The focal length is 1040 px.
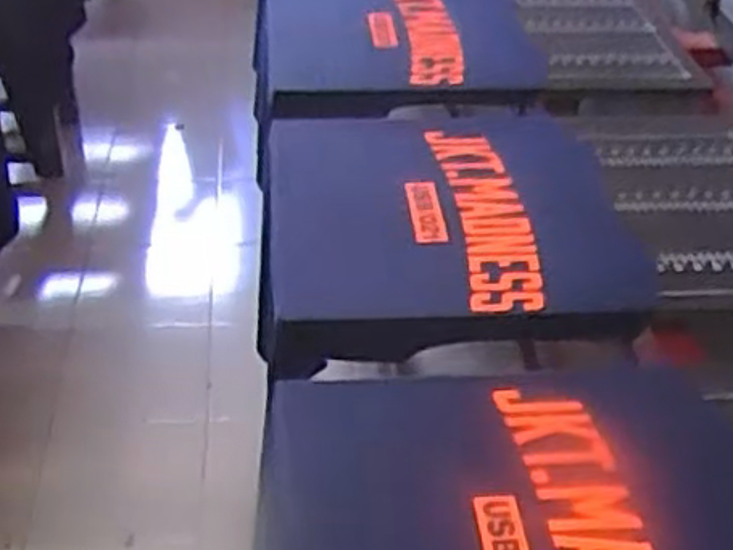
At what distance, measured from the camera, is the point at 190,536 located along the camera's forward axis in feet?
6.094

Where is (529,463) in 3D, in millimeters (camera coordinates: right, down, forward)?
(129, 150, 824)

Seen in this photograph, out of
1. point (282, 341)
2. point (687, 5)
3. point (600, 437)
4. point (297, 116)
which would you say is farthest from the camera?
point (687, 5)

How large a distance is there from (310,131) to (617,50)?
0.480m

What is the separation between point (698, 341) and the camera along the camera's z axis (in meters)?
0.973

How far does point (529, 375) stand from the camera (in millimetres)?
939

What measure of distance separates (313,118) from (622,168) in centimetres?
36.9

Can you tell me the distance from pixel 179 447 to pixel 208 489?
10.7 centimetres

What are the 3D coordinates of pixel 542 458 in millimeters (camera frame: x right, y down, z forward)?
(141, 148, 835)

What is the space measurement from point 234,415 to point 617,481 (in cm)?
125.8

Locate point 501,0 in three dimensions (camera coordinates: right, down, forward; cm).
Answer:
(19.7, -40.0, 151.6)

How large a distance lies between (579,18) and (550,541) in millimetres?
961

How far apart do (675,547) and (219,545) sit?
47.60 inches

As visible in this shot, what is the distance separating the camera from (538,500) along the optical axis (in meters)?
0.795

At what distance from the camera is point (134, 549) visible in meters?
1.835

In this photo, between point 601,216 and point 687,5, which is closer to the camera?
point 601,216

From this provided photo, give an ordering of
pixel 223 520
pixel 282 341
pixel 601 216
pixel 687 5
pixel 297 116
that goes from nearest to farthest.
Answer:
pixel 282 341 < pixel 601 216 < pixel 297 116 < pixel 687 5 < pixel 223 520

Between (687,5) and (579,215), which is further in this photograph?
(687,5)

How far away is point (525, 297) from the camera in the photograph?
0.995 meters

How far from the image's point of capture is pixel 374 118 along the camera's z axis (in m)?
1.252

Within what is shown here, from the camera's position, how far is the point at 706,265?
1052mm

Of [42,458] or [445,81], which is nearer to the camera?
[445,81]

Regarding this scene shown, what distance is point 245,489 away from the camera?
1.889m
